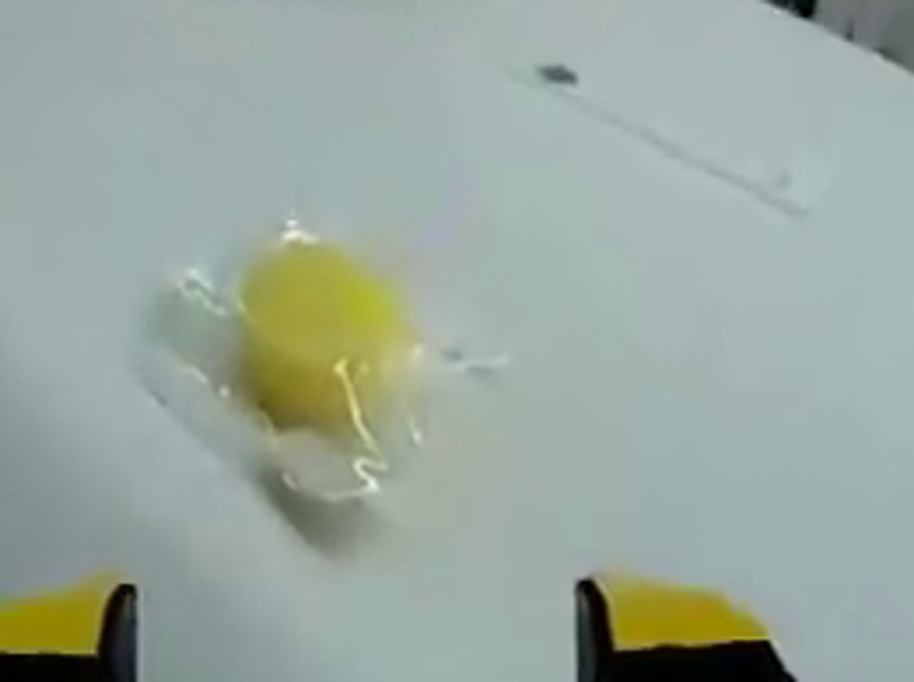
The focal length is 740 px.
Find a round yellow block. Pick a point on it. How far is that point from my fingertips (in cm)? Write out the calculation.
Where the fingertips would meet: pixel (414, 564), depth ≈ 12.8 cm
Round yellow block: pixel (327, 354), depth ≈ 29.5 cm
Forward = object depth - fingertip depth = 29.5 - 12.8 = 16.7 cm
Right of the fingertips ≈ -2.2 cm
Down from the fingertips ≈ -1.8 cm
Straight-line distance = √(forward² + right² + down²) = √(16.7² + (-2.2)² + (-1.8)²) = 16.9 cm
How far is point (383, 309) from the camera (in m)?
0.32
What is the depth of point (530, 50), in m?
0.65
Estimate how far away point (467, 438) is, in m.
0.32
